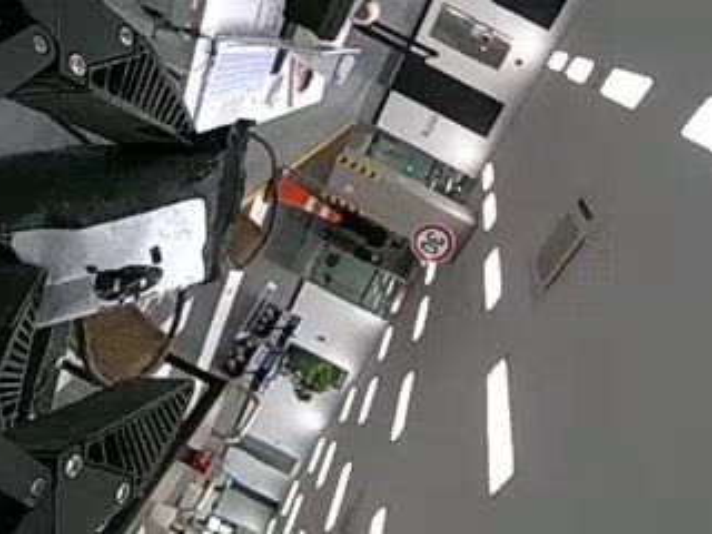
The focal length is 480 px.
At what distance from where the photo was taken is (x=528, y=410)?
3414 millimetres

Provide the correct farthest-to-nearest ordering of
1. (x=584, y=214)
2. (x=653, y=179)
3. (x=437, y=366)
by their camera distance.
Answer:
(x=437, y=366) > (x=584, y=214) > (x=653, y=179)

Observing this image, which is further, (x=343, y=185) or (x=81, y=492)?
(x=343, y=185)

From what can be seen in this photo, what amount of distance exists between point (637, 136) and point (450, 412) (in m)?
3.071

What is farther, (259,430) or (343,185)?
(259,430)

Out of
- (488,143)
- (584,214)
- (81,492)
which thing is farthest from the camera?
(488,143)

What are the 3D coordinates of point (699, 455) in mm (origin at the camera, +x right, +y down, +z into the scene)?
(1382, 758, 1899)

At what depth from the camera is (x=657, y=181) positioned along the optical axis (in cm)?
320.4

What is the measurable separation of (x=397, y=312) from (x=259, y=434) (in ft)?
12.366

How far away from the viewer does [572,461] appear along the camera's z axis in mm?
2650

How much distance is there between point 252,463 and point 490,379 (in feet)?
22.722

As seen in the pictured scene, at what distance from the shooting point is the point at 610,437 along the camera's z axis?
2.465 meters

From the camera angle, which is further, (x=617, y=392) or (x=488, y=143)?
(x=488, y=143)

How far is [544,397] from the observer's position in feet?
10.835

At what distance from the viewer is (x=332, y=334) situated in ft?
32.567

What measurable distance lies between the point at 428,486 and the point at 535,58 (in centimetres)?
737.2

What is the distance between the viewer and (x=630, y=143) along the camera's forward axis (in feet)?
12.751

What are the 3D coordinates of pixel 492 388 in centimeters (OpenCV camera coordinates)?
(118.9, 105.6, 416.5)

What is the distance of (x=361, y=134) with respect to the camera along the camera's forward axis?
8.566 m

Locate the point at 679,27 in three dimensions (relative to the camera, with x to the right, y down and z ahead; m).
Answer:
(2.772, -2.052, 4.028)

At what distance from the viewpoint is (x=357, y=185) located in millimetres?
7539

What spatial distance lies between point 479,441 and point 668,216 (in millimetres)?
2238

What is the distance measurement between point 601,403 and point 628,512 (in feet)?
2.170
